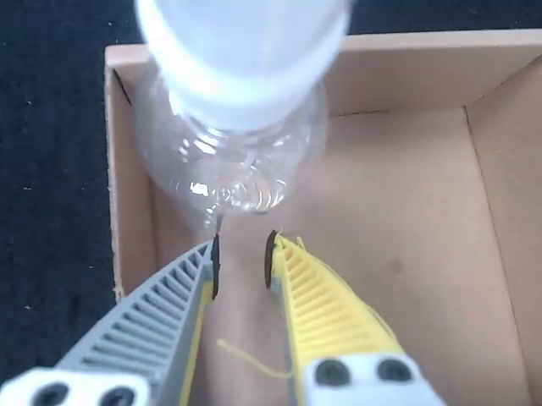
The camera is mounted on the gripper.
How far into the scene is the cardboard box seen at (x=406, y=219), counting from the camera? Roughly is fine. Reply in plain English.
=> Seen from the camera, the cardboard box seen at (x=406, y=219) lies at a depth of 178 mm.
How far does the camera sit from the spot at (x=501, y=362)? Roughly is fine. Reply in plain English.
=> The distance between the lens and the spot at (x=501, y=362) is 169 mm.
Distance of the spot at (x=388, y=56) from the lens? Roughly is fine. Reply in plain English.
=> The depth of the spot at (x=388, y=56) is 138 mm.
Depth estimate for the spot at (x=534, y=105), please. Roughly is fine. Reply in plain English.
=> From where the picture was taken, the spot at (x=534, y=105) is about 154 mm away.
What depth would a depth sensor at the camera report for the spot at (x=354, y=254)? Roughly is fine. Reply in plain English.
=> The depth of the spot at (x=354, y=254) is 172 mm.
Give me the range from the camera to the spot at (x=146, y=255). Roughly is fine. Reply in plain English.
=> The z-distance from the camera to the spot at (x=146, y=255) is 144 mm.
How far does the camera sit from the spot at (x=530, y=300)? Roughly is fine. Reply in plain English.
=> Along the camera's viewing axis, the spot at (x=530, y=300) is 166 mm out.
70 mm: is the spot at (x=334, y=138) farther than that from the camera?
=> Yes
